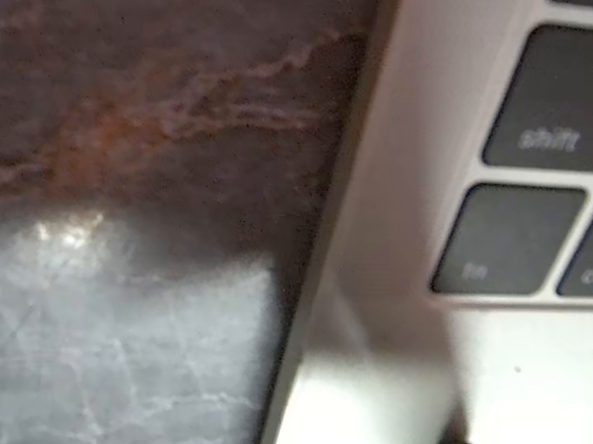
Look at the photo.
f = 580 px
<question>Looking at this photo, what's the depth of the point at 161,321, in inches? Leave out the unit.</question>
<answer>3.4</answer>
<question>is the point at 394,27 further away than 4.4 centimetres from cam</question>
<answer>Yes</answer>
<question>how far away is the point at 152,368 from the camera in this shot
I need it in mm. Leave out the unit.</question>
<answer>91</answer>
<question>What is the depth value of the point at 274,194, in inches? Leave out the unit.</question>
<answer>3.1</answer>
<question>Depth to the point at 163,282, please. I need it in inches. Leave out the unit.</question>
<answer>3.2</answer>
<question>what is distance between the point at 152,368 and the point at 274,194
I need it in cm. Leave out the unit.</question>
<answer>3.4</answer>
